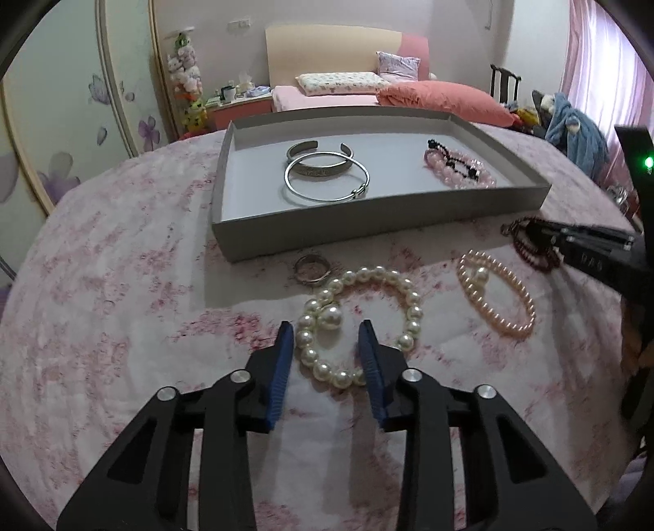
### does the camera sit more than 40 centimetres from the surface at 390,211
No

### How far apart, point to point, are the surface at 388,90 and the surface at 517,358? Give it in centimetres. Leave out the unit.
158.7

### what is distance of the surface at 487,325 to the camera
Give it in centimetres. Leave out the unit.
12.8

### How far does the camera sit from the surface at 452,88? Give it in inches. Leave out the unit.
39.6

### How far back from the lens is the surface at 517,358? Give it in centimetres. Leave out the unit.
11.3

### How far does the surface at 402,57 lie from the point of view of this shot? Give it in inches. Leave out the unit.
62.1

